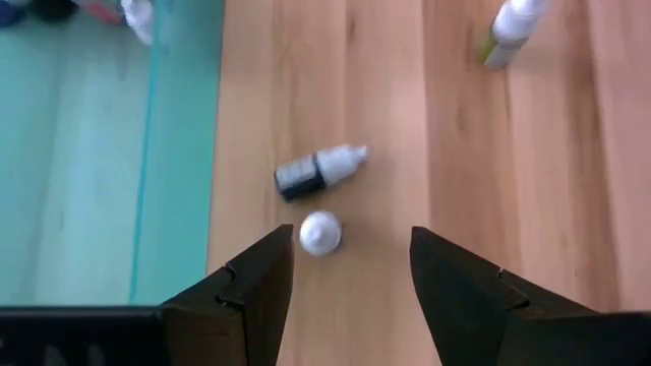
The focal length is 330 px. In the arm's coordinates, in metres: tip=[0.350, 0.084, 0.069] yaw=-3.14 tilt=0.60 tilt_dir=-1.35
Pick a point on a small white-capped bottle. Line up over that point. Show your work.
Small white-capped bottle: at (319, 235)
Where the gripper would land: (366, 251)
Offset right in the picture: about -0.017 m
Offset up in the picture: about 0.005 m
Picture right, in the arm's axes = (cos(yaw), sin(yaw)) = (cos(-3.14), sin(-3.14)) = (-1.000, -0.002)
Picture up, in the arm's axes = (-sin(yaw), cos(yaw)) = (0.002, -1.000)
Move = offset right * picture right + offset up * picture up = -0.017 * (-1.000, -0.002) + 0.005 * (0.002, -1.000) = (0.017, -0.005) m
Target = tip + move = (0.350, 0.084) + (0.017, -0.005) = (0.367, 0.079) m
Length of the move = sqrt(0.017^2 + (-0.005)^2) = 0.018 m
Lined up before moving (within 0.02 m)? 0.018 < 0.02, so yes
